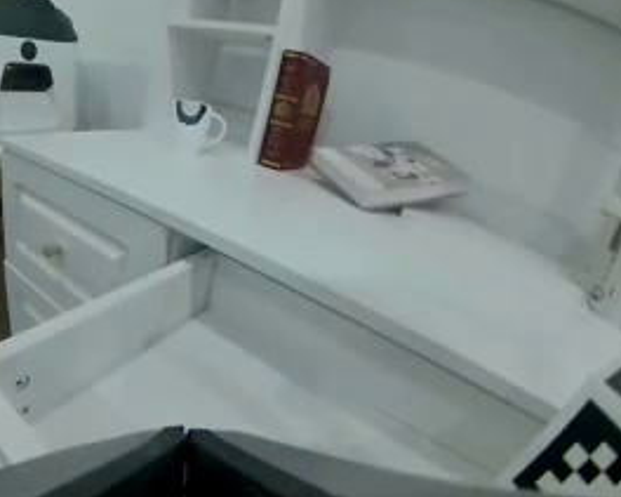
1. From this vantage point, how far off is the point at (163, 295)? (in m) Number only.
0.330
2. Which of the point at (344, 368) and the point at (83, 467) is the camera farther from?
point at (344, 368)
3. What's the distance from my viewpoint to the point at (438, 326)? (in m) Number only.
0.311
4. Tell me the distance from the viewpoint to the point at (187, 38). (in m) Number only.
0.734
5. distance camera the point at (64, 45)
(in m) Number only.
0.811
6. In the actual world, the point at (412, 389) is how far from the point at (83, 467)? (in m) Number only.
0.357
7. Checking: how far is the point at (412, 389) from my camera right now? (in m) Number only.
0.371
